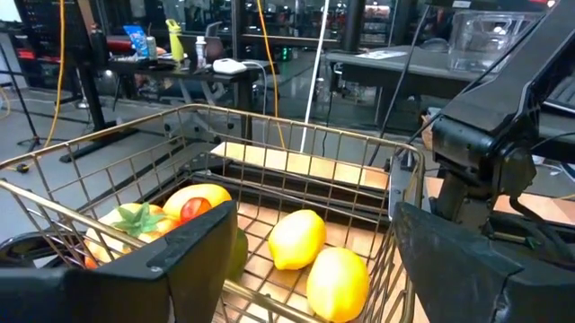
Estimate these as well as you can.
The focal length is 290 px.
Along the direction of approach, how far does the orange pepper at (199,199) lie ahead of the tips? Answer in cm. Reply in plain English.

Something like 16.1 centimetres.

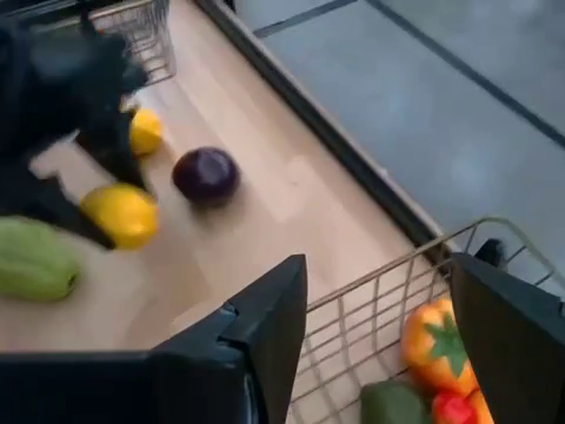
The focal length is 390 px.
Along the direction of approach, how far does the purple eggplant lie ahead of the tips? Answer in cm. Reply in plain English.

Something like 28.3 centimetres.

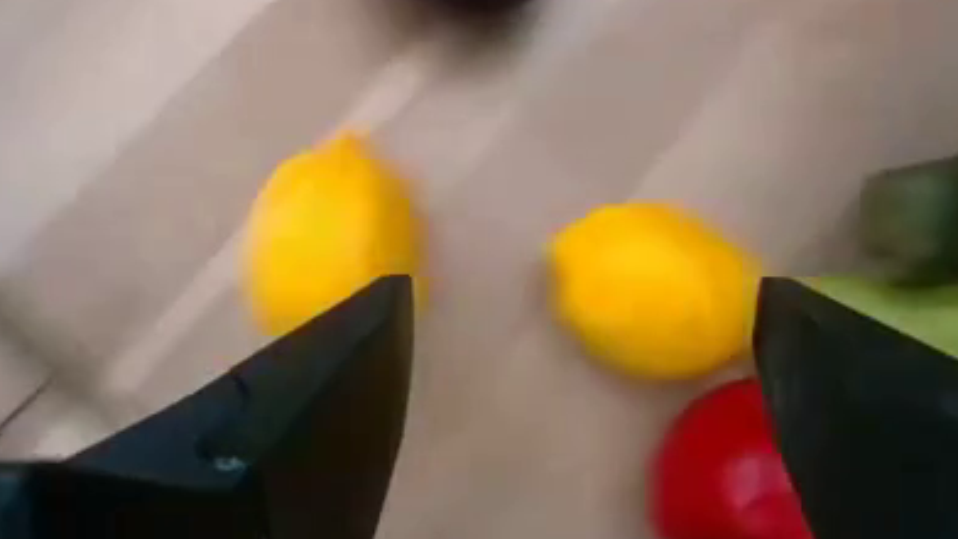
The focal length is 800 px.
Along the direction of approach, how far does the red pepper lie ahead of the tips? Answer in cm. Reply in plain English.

Something like 7.0 centimetres.

